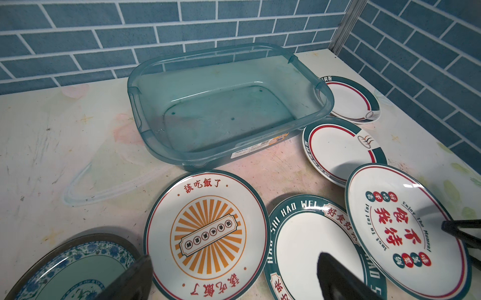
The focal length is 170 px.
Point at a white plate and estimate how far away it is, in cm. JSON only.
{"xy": [208, 233], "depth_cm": 25.9}
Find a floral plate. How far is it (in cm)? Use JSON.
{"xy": [81, 267], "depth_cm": 22.3}
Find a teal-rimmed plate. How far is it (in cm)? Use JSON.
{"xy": [311, 228], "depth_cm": 28.1}
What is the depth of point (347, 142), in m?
0.40
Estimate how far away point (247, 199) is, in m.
0.28
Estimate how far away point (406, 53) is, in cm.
50.0
